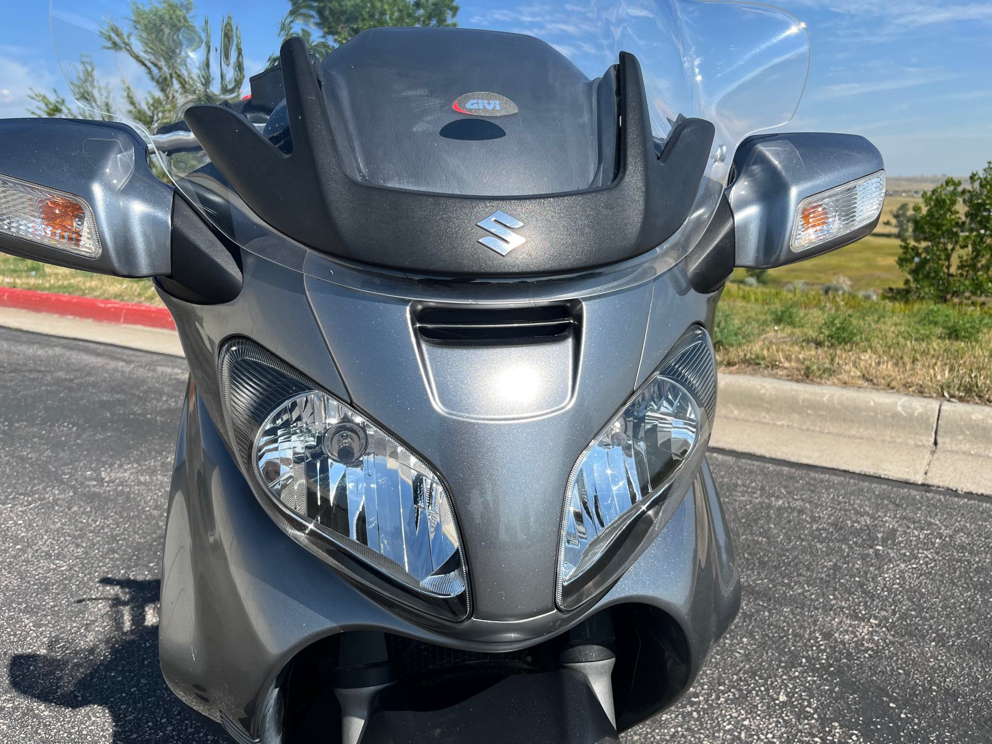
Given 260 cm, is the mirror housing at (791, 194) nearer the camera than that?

Yes

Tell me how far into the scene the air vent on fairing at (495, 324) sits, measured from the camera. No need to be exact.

~109 cm

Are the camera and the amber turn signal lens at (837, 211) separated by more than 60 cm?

Yes

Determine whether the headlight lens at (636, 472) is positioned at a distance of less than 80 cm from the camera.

No

